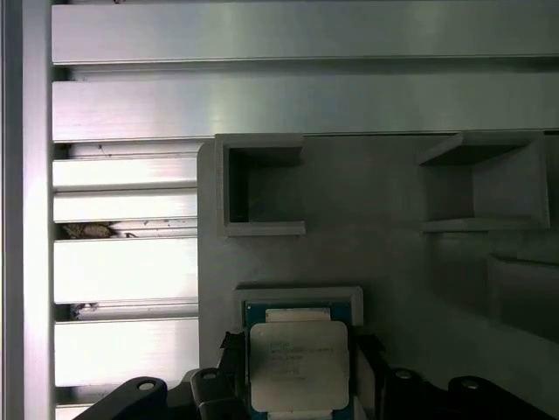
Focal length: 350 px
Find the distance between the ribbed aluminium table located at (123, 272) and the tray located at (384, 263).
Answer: They're about 128 millimeters apart.
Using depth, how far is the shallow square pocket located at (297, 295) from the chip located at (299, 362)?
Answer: I get 28 millimeters.
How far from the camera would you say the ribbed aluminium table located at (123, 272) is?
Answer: Around 169 millimeters.
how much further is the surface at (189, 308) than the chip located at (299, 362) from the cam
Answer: My estimate is 27 millimeters.
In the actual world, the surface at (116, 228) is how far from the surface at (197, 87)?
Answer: Estimated: 82 millimeters.
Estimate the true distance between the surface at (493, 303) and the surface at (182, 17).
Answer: My estimate is 210 millimeters.
